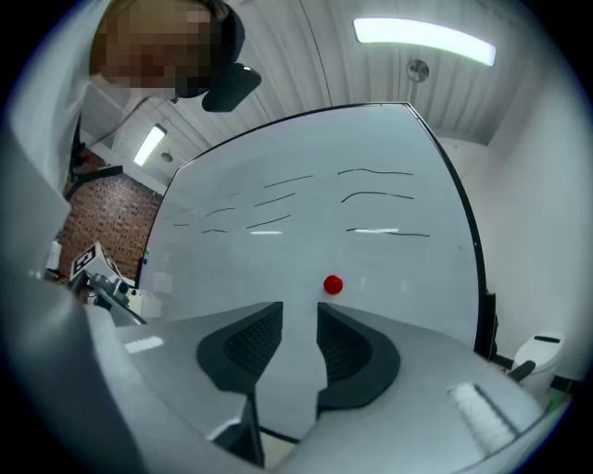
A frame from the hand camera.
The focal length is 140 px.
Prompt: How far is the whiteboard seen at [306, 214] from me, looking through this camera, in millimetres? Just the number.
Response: 255

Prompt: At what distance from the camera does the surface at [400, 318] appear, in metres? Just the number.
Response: 0.149

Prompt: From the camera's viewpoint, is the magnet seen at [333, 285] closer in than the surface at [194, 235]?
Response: Yes

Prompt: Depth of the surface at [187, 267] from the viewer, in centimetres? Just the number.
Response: 31.9

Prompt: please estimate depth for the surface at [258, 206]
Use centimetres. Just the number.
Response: 30.0

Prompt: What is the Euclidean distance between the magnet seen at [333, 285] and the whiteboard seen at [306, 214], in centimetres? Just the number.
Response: 13.2

